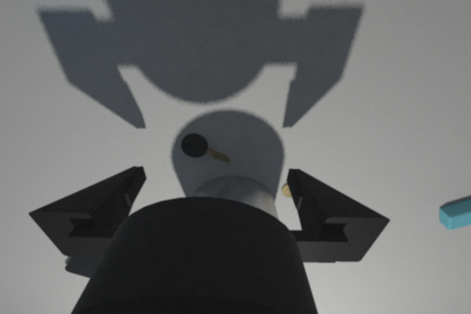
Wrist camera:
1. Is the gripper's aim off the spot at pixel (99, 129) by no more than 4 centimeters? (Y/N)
N
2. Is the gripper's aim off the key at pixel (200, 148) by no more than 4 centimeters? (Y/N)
Y
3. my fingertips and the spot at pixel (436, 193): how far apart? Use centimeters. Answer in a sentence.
The distance separating the spot at pixel (436, 193) from the fingertips is 23.1 centimeters.
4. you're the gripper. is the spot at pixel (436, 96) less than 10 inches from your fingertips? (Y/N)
Y
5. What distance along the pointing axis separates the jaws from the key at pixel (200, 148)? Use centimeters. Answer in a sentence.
The approach-axis offset between the TCP and the key at pixel (200, 148) is 2.9 centimeters.
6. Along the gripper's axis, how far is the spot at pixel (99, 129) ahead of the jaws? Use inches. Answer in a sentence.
Along where the gripper points, the separation between its tips and the spot at pixel (99, 129) is 1.2 inches.
